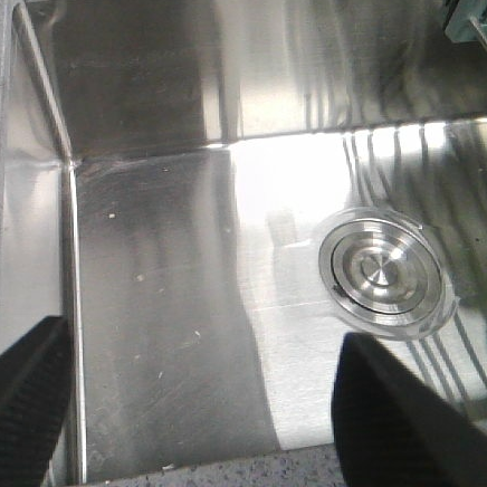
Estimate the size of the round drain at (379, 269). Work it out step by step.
True span ≈ 11.2 cm
Edges: (321, 271), (440, 267)
Apparent span = √((440 − 321)² + (271 − 267)²) = 119 px
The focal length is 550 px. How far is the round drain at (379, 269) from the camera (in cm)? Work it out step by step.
Distance = focal length × true span / apparent span = 550 × 11.2 / 119 = 51.8 cm
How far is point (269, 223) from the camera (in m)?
0.526
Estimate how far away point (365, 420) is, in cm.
9.7
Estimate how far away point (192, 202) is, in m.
0.531
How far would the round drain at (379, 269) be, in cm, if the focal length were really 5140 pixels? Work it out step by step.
Distance = focal length × true span / apparent span = 5140 × 11.2 / 119 = 483.8 cm
